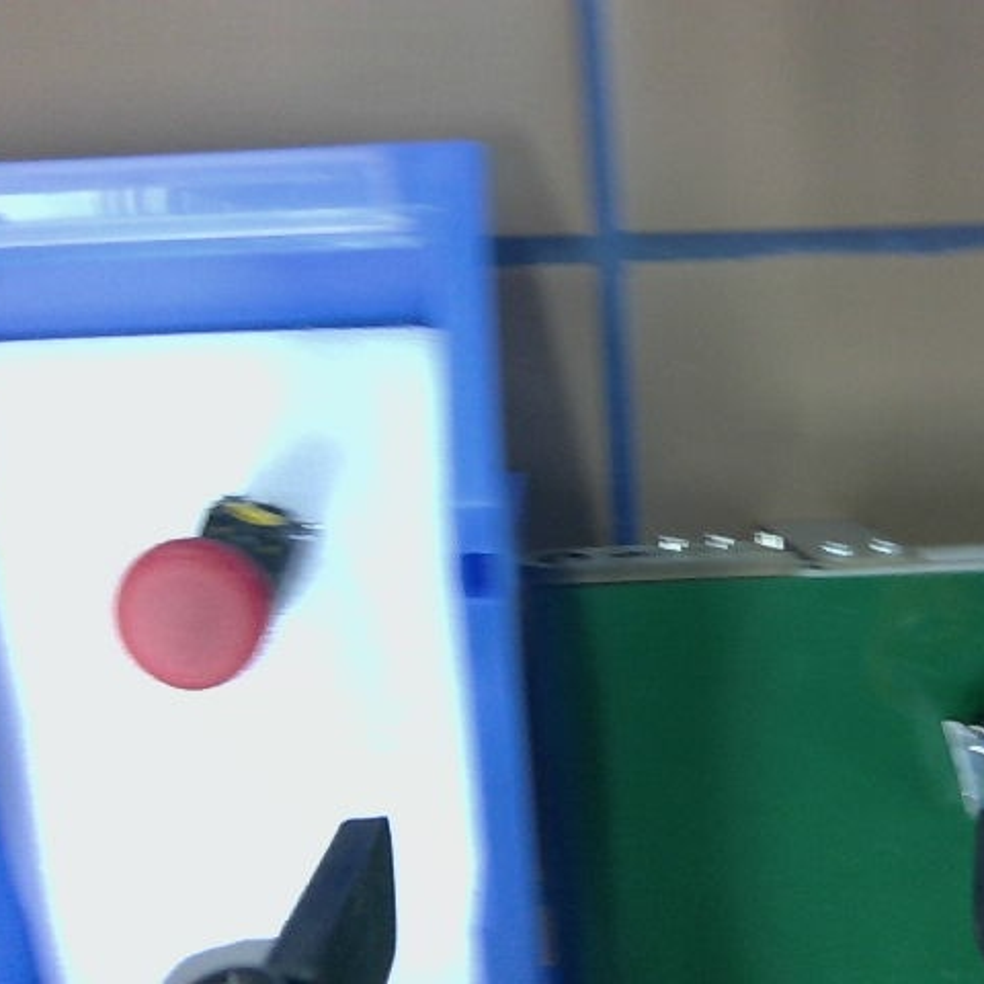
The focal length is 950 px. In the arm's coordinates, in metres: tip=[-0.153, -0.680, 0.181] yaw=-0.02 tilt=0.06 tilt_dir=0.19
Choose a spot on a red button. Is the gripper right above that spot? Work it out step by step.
Red button: at (193, 595)
Spot straight below the gripper: (623, 653)
Error right in the picture ≈ -0.108 m
Error up in the picture ≈ 0.028 m
Picture right, in the arm's axes = (cos(yaw), sin(yaw)) = (cos(-0.02), sin(-0.02)) = (1.000, -0.020)
Picture up, in the arm's axes = (-sin(yaw), cos(yaw)) = (0.020, 1.000)
Move = error right × picture right + error up × picture up = -0.108 × (1.000, -0.020) + 0.028 × (0.020, 1.000) = (-0.107, 0.030) m
New position = tip + move = (-0.153, -0.680) + (-0.107, 0.030) = (-0.260, -0.650) m
Length of the move = √((-0.107)² + 0.030²) = 0.111 m
Lined up (within 0.02 m)? 0.111 ≥ 0.02, so no
